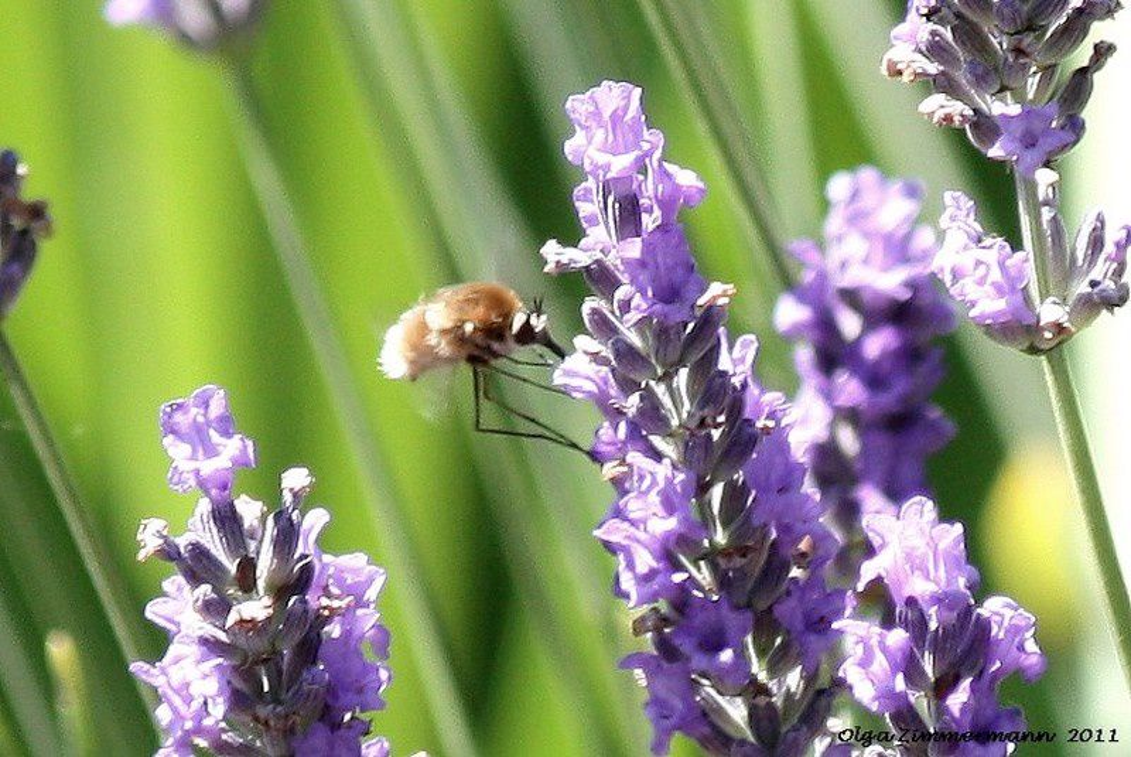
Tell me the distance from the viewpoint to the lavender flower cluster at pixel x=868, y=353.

approximately 200 millimetres

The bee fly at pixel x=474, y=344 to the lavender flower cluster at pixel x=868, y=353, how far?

approximately 35 millimetres

